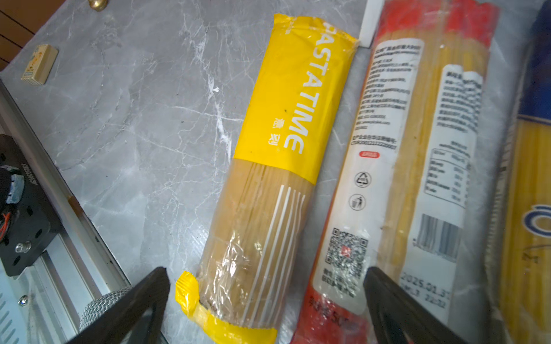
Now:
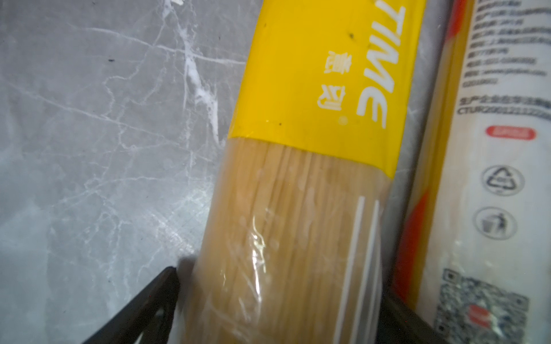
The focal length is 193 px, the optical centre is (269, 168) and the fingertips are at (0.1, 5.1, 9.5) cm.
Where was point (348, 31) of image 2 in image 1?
[284, 108]
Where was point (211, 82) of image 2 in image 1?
[229, 131]
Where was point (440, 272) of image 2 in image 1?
[332, 230]
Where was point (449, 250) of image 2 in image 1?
[337, 218]
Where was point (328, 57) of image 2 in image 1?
[274, 120]
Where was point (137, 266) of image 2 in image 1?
[184, 227]
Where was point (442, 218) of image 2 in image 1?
[337, 201]
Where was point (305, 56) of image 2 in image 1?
[264, 121]
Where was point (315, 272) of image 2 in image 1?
[259, 219]
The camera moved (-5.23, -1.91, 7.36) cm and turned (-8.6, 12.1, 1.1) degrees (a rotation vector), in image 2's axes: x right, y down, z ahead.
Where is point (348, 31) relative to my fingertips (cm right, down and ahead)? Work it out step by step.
Same point in image 1: (284, 108)
Lens distortion: small
With the camera's turn undone = (284, 108) rotated by (8.6, -12.1, -1.1) degrees = (241, 74)
Disparity in x = 241 - 348 = -107 px
Pixels from centre = 241 - 269 = -28 px
Depth = (focal length * move right - pixels from centre * move ahead) / disparity = (193 * (-5.23) - (-28) * 7.36) / (-107) = (-1009.39 - (-206.08)) / (-107) = -803.31 / (-107) = 7.5 cm
Right of the camera ≈ 3.1 cm
Down from the camera ≈ -4.9 cm
Offset = (right, down, depth) - fingertips = (3.1, -4.9, 7.5) - (0.1, 5.1, 9.5) = (3.0, -10.0, -2.0) cm
Is that point where the fingertips would close? no
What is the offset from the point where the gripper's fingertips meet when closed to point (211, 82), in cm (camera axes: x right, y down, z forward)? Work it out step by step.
Same point in image 1: (229, 131)
Lens distortion: small
With the camera's turn undone = (229, 131) rotated by (8.6, -12.1, -1.1) degrees = (180, 97)
Disparity in x = 180 - 211 = -31 px
Pixels from centre = 180 - 269 = -89 px
Depth = (focal length * move right - pixels from centre * move ahead) / disparity = (193 * (-5.23) - (-89) * 7.36) / (-31) = (-1009.39 - (-655.04)) / (-31) = -354.35 / (-31) = 11.4 cm
Right of the camera ≈ -3.4 cm
Down from the camera ≈ -4.7 cm
Offset = (right, down, depth) - fingertips = (-3.4, -4.7, 11.4) - (0.1, 5.1, 9.5) = (-3.5, -9.8, 1.9) cm
Is that point where the fingertips would close? no
